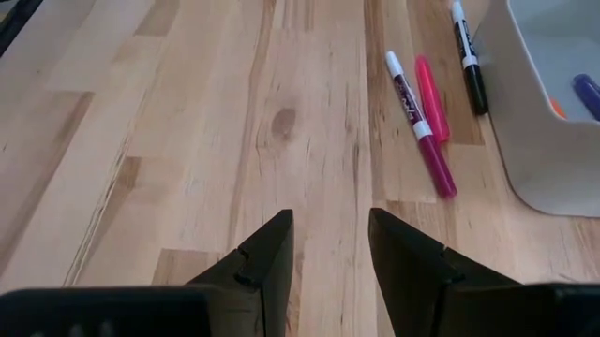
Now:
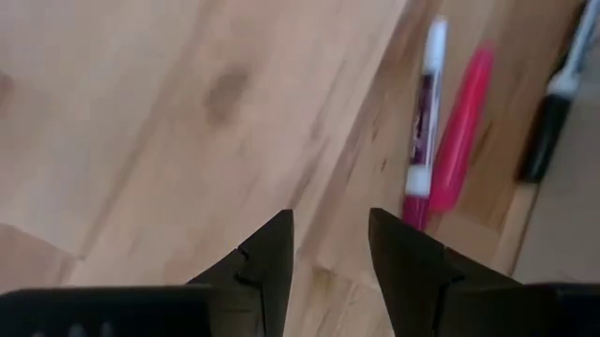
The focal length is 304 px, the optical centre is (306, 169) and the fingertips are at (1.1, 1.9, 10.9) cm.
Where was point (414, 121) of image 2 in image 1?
[402, 102]
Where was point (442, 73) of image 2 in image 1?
[405, 74]
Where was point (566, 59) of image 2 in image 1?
[464, 49]
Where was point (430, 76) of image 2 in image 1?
[399, 76]
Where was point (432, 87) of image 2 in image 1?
[404, 81]
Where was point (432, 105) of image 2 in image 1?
[409, 89]
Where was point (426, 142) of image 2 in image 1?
[416, 108]
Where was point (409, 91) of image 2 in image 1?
[390, 89]
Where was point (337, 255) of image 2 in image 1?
[398, 189]
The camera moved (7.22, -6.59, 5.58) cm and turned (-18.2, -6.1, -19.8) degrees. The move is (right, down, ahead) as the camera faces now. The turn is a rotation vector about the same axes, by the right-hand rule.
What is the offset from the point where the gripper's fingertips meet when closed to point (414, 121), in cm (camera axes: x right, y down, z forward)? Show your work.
Same point in image 1: (402, 102)
Lens distortion: small
Without the rotation = (402, 102) rotated by (18.2, 6.1, 19.8) degrees = (491, 37)
Shift in y = 37 − 121 = -84 px
Pixels from centre = 37 − 169 = -132 px
Depth = (focal length × move down − pixels from centre × move ahead) / shift = (304 × (-6.59) − (-132) × 5.58) / (-84) = (-2003.36 − (-736.56)) / (-84) = -1266.8 / (-84) = 15.1 cm
Right of the camera = (x − centre x) × depth / focal length = (414 − 306) × 15.1 / 304 = 5.4 cm
Down from the camera = (y − centre y) × depth / focal length = (121 − 169) × 15.1 / 304 = -2.4 cm
From the fingertips = (right, down, depth) − fingertips = (5.4, -2.4, 15.1) − (1.1, 1.9, 10.9) = (4.3, -4.3, 4.2) cm
Would the fingertips close on that exact spot? no
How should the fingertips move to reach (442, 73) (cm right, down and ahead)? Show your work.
Same point in image 1: (405, 74)
Lens distortion: small
Without the rotation = (405, 74) rotated by (18.2, 6.1, 19.8) degrees = (511, 3)
Shift in y = 3 − 73 = -70 px
Pixels from centre = 3 − 169 = -166 px
Depth = (focal length × move down − pixels from centre × move ahead) / shift = (304 × (-6.59) − (-166) × 5.58) / (-70) = (-2003.36 − (-926.28)) / (-70) = -1077.08 / (-70) = 15.4 cm
Right of the camera = (x − centre x) × depth / focal length = (442 − 306) × 15.4 / 304 = 6.9 cm
Down from the camera = (y − centre y) × depth / focal length = (73 − 169) × 15.4 / 304 = -4.9 cm
From the fingertips = (right, down, depth) − fingertips = (6.9, -4.9, 15.4) − (1.1, 1.9, 10.9) = (5.8, -6.8, 4.5) cm
Would the fingertips close on that exact spot? no
